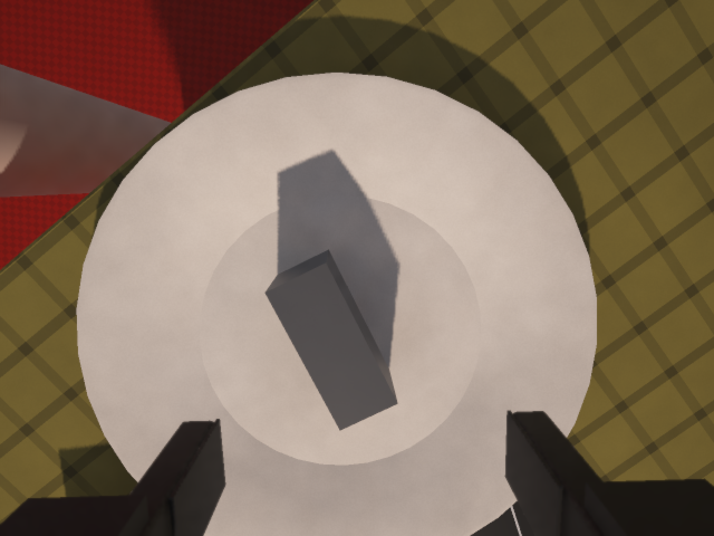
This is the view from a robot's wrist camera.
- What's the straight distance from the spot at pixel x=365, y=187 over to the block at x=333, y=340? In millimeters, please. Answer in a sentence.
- A string stretched from the spot at pixel x=365, y=187 to the block at x=333, y=340 would measure 79 millimeters.
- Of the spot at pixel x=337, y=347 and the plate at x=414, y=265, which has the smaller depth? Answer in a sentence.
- In the depth comparison of the spot at pixel x=337, y=347 and the plate at x=414, y=265, the closer one is the spot at pixel x=337, y=347.
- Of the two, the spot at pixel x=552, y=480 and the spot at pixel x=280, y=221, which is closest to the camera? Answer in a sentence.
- In this photo, of the spot at pixel x=552, y=480 and the spot at pixel x=280, y=221, the one closer to the camera is the spot at pixel x=552, y=480.
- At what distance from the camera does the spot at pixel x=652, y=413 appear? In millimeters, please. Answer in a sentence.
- The spot at pixel x=652, y=413 is at a depth of 269 millimeters.
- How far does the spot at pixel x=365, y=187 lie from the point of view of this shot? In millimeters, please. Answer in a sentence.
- The spot at pixel x=365, y=187 appears at a camera distance of 234 millimeters.
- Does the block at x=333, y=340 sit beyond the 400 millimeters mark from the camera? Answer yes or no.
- No
